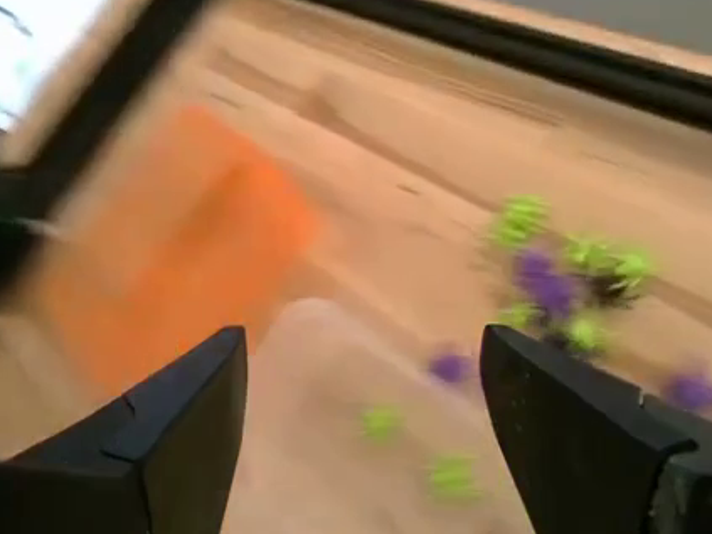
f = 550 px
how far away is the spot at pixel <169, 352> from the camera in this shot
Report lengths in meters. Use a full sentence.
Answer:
The estimated depth of the spot at pixel <169, 352> from the camera is 0.403 meters.
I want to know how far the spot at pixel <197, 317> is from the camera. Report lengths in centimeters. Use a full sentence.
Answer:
The distance between the lens and the spot at pixel <197, 317> is 40.3 centimeters.
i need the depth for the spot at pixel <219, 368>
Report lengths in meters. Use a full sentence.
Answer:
Relative to the camera, the spot at pixel <219, 368> sits at a depth of 0.082 meters.
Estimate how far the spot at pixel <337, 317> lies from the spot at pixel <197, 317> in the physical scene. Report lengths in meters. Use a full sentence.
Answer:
The spot at pixel <197, 317> and the spot at pixel <337, 317> sit about 0.115 meters from each other.
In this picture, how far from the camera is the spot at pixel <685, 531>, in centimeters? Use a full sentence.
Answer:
The spot at pixel <685, 531> is at a depth of 5.8 centimeters.
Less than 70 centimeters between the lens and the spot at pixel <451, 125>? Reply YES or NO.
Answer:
YES.
